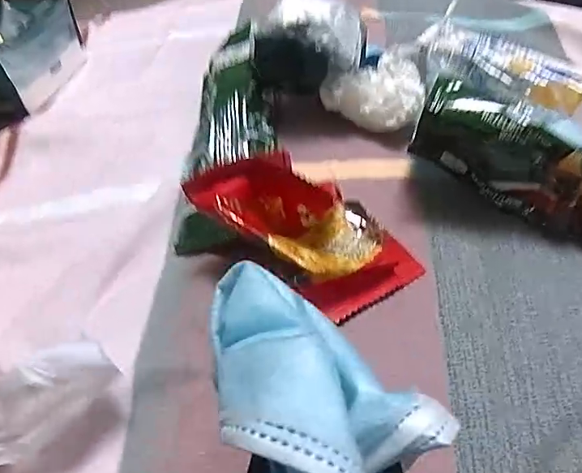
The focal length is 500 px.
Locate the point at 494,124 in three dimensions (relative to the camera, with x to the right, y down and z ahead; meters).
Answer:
(0.087, -0.051, 0.202)

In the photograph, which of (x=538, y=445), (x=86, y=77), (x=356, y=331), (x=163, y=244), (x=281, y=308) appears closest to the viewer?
(x=281, y=308)

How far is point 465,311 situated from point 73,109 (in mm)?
300

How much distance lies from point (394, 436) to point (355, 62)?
0.724 feet

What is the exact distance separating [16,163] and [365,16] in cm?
29.2

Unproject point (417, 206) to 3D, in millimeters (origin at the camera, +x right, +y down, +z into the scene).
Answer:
(60, -15, 237)

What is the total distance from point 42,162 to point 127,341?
16.6cm

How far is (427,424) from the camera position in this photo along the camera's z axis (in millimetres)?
92

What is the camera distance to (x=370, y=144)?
0.273m

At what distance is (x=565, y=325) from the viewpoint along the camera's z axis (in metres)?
0.184

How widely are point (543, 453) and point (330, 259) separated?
0.359 feet

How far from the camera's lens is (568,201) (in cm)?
20.5

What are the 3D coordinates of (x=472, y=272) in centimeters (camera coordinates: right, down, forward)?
(7.9, 1.4, 20.7)

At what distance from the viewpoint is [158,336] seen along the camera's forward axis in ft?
0.653

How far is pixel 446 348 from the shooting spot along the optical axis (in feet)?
0.601

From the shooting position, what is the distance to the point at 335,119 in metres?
0.290

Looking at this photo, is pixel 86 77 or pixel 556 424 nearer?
pixel 556 424

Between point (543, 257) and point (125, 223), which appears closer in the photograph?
point (543, 257)

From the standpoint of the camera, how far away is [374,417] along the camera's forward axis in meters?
0.093

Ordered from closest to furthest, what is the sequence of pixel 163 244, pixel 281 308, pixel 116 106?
1. pixel 281 308
2. pixel 163 244
3. pixel 116 106

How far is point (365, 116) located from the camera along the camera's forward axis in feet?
0.886

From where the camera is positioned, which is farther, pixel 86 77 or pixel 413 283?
pixel 86 77

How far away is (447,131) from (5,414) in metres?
0.213
